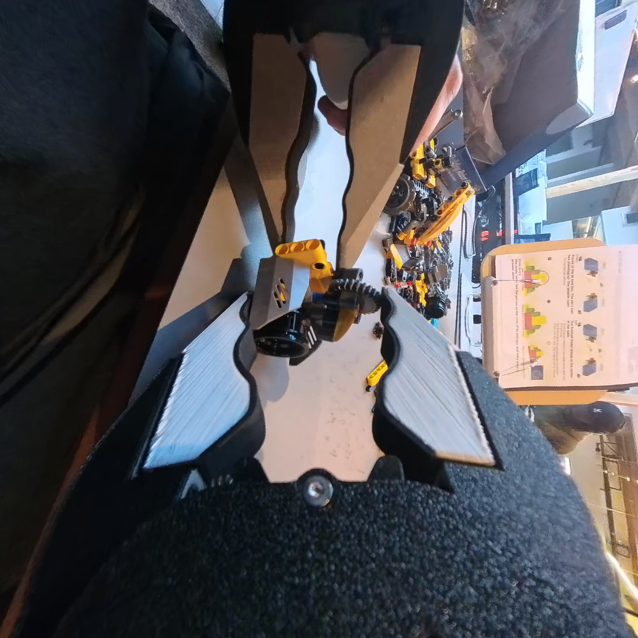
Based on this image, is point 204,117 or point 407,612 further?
point 204,117

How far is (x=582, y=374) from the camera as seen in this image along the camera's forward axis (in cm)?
55.2

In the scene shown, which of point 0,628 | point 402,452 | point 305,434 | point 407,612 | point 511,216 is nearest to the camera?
point 407,612

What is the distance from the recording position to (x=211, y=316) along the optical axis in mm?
136

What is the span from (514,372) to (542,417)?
1.666 m

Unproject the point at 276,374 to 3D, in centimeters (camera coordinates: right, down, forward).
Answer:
(-2.7, 3.5, 17.0)

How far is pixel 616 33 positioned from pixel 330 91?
353.1cm

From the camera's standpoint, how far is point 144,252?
0.429 ft

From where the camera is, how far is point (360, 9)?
0.103 m

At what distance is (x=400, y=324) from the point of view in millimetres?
106

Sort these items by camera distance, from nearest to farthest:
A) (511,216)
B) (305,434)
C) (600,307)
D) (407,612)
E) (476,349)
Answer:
(407,612) < (305,434) < (600,307) < (476,349) < (511,216)

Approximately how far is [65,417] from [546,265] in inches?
28.74

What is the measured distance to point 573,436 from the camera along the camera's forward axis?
159.0 cm

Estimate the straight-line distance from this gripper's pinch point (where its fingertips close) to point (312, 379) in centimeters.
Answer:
7.4

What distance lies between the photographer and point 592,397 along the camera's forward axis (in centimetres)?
55.3

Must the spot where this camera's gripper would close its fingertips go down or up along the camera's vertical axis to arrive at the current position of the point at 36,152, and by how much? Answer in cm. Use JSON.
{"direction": "up", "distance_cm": 3.8}

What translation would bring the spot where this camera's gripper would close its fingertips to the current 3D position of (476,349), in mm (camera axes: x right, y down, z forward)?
(450, 102, 614)

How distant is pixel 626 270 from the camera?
1.742 ft

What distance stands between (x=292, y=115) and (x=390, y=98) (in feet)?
0.139

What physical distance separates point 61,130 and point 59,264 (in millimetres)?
47

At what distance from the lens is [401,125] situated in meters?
0.114

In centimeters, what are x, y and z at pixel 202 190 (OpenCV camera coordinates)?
(-6.0, -6.6, 13.8)

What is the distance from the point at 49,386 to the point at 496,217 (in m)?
2.537

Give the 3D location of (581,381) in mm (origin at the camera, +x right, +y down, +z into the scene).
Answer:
(542, 129, 553)

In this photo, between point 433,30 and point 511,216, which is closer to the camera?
point 433,30

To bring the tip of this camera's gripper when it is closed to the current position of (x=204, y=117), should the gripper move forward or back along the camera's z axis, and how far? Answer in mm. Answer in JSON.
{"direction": "forward", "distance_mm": 46}
